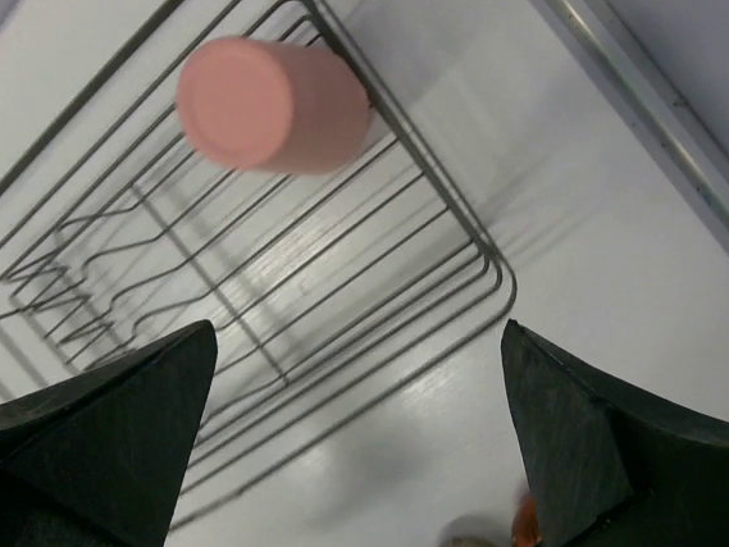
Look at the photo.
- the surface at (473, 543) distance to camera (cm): 43.9
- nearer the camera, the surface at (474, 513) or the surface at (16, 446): surface at (16, 446)
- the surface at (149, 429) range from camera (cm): 10.9
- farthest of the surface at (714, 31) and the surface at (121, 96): surface at (121, 96)
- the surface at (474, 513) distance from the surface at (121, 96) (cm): 46.4
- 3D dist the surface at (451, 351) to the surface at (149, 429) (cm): 32.4
